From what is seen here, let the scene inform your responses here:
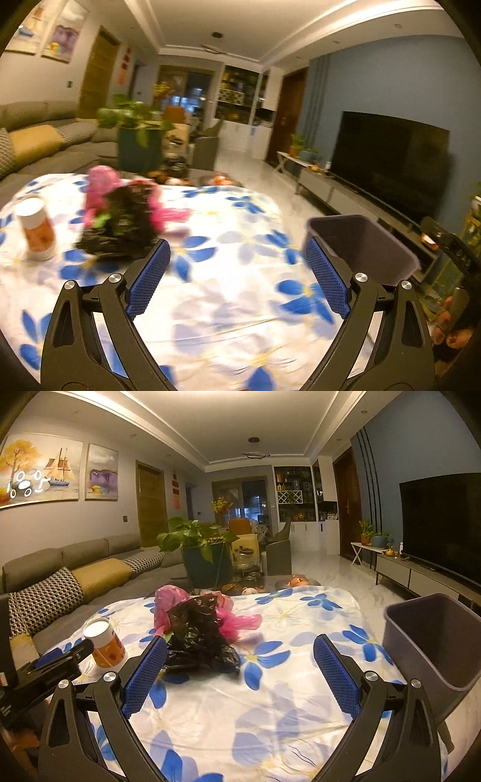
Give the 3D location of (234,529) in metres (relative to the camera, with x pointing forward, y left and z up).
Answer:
(3.123, 0.091, 1.016)

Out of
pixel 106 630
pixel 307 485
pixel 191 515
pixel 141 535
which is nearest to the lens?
pixel 106 630

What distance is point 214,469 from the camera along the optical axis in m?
4.336

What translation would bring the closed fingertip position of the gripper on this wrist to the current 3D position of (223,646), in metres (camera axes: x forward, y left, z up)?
(0.126, 0.025, -0.046)

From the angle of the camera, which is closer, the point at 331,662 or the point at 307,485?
the point at 331,662

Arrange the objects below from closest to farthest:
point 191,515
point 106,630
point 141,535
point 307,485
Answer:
point 106,630 < point 141,535 < point 307,485 < point 191,515

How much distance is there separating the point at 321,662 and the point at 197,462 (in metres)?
4.881

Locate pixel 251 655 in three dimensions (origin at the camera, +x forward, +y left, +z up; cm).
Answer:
(27.4, -1.8, -10.3)

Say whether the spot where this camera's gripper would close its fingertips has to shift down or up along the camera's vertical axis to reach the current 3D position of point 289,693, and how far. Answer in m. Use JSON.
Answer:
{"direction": "down", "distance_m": 0.085}

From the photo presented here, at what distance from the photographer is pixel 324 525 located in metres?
4.173

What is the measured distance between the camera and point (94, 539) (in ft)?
4.997

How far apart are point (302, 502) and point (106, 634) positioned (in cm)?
513.5

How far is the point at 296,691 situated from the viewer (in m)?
0.185

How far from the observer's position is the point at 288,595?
46.4cm

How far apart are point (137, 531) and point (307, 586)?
2.796m

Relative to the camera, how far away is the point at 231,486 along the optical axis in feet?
15.190

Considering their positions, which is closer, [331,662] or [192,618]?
[331,662]

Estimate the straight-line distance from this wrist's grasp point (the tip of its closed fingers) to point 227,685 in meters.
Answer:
0.134

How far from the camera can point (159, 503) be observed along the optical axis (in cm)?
307.6

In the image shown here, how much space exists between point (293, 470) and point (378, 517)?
9.783ft

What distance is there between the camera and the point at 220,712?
18.3 centimetres

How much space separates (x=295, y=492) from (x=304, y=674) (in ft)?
16.768

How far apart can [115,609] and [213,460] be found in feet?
16.126

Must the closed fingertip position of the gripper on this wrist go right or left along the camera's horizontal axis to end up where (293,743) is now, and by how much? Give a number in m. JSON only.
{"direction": "right", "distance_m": 0.050}

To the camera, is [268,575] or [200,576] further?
[268,575]

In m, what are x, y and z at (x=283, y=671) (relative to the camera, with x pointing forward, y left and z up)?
(0.222, -0.058, -0.108)

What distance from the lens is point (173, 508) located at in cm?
357.8
